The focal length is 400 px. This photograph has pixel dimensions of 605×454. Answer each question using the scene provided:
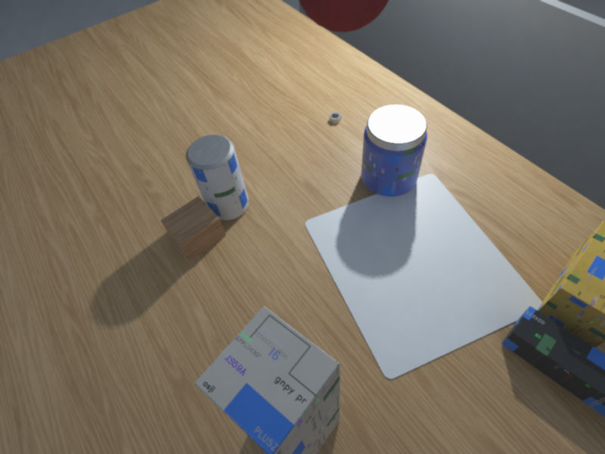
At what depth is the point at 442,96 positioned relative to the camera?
1023 millimetres

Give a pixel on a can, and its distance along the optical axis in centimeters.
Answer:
(218, 175), 54.5 centimeters

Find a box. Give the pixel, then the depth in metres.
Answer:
(276, 387), 0.277 metres

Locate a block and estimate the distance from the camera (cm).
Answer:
[193, 228], 57.0 cm

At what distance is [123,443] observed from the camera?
456 millimetres

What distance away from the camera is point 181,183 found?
2.236 ft

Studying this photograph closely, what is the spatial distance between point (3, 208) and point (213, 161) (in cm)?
41.4

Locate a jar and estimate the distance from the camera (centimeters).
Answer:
(393, 150), 55.0 centimeters

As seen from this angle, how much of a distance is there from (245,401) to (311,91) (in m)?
0.653

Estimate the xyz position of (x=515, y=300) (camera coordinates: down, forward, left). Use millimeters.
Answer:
(94, 519, -273)

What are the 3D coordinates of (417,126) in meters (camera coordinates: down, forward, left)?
(-0.137, 0.555, -0.157)

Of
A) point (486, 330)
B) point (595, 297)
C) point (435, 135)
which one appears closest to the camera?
point (595, 297)

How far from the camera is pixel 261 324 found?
30.3 cm

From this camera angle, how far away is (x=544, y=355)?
44.2 centimetres

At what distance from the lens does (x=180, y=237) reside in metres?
0.563

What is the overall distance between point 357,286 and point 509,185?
0.975 ft

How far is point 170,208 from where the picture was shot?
0.652 m

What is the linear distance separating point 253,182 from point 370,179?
19.2 cm

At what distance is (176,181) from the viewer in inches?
26.94

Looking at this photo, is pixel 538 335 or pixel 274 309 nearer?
pixel 538 335

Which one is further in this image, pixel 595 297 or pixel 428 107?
pixel 428 107
